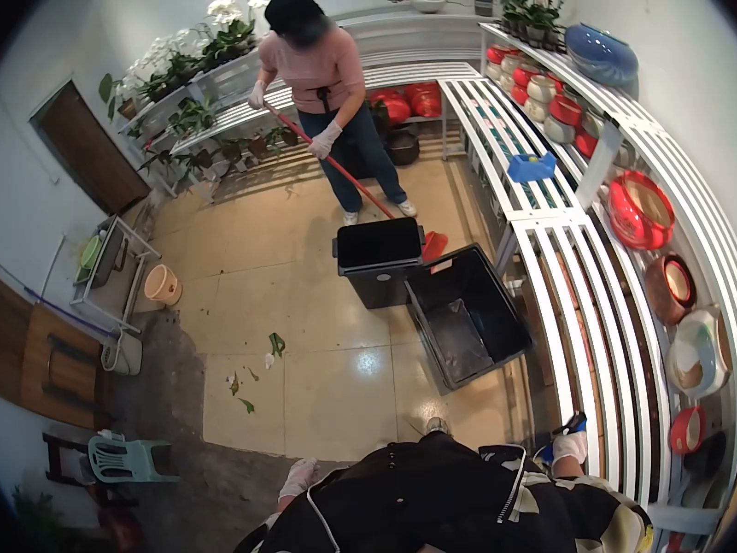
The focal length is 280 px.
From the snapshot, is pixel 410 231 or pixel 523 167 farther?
pixel 410 231

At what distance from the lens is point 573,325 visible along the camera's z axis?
0.64m

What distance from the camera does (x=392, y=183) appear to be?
165.4cm

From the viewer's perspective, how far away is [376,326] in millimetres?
1464

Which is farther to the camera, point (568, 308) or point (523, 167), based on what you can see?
point (523, 167)

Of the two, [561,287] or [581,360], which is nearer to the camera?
[581,360]

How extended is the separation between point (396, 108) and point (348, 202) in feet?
2.63

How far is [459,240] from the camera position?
1573 mm

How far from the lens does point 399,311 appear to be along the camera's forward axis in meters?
1.47

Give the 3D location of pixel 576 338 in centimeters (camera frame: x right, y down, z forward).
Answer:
(57.8, 17.3, 61.6)

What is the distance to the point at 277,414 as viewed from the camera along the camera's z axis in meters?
1.31

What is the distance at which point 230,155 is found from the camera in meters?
1.83

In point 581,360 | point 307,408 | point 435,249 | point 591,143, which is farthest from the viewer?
point 435,249

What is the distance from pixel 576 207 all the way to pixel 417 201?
3.537 feet

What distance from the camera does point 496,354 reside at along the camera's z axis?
1222 mm

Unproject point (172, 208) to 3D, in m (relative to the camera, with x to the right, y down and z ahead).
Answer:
(-2.006, -0.686, 2.305)

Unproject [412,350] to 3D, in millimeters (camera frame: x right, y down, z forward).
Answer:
(222, 372, 1383)

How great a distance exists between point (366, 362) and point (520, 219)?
3.216 feet

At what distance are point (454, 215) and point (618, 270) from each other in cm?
111.2

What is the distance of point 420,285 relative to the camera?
51.39 inches

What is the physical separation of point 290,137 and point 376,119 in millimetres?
667

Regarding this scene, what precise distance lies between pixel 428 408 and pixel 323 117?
1501mm

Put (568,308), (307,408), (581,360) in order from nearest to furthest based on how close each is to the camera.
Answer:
(581,360) → (568,308) → (307,408)
